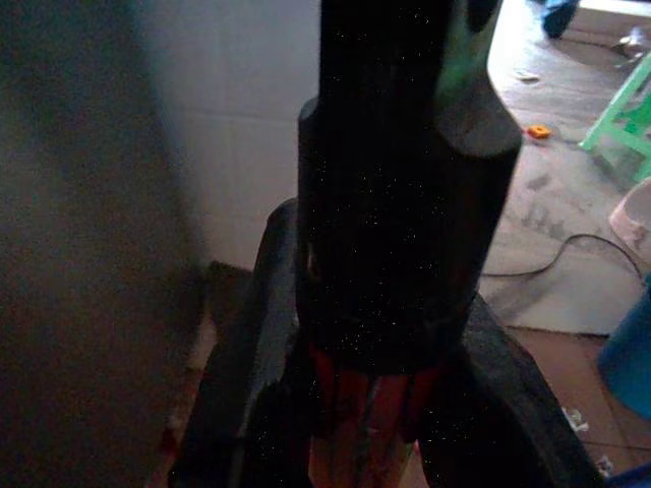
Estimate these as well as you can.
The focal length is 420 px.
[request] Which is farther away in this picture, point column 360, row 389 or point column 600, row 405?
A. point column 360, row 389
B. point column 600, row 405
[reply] B.
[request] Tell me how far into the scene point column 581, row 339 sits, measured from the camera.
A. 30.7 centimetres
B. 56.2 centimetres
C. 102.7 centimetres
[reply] C.
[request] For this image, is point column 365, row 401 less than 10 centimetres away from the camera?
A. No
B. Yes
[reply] B.
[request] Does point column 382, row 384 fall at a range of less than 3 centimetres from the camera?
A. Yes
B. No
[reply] B.
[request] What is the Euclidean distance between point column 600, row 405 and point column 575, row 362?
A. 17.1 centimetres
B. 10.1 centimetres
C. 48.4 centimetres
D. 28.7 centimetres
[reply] B.
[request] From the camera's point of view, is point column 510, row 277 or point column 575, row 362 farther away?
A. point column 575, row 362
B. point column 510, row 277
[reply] B.
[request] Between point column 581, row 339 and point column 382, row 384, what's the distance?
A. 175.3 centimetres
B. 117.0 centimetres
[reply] B.
